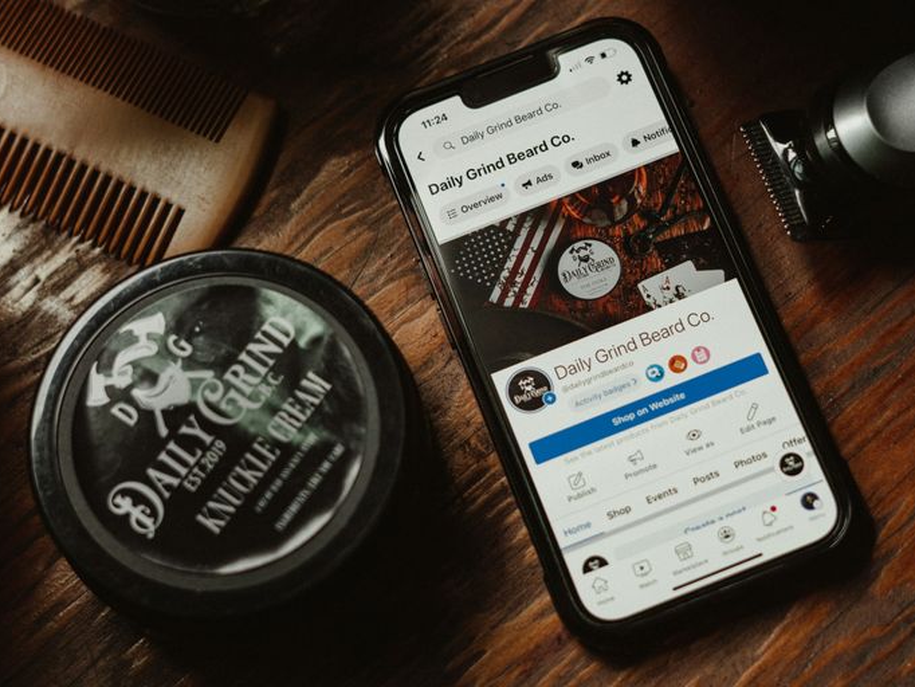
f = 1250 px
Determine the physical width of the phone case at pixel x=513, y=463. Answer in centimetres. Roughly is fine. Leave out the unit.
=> 8
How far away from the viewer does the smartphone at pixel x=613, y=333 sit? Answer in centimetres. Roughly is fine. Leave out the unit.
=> 32
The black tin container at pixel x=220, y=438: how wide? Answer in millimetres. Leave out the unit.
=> 88
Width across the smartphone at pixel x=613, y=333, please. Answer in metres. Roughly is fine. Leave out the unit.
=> 0.08
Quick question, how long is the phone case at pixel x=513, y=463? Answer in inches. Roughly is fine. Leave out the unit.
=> 6
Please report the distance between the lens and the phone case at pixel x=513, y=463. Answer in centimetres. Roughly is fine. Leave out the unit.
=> 32
